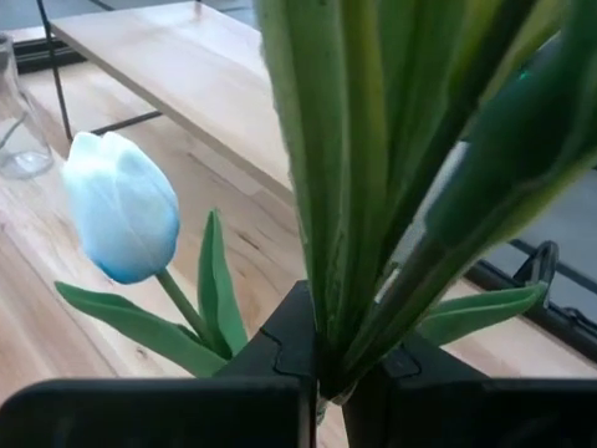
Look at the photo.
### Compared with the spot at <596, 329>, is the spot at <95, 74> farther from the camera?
Yes.

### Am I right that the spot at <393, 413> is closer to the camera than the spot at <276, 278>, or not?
Yes.

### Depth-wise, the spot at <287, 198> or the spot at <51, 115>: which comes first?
the spot at <287, 198>

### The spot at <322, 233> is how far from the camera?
Roughly 2.9 inches from the viewpoint.

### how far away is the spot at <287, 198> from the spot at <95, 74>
Close to 21.5 inches.

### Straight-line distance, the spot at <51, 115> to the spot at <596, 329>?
It comes to 27.4 inches.

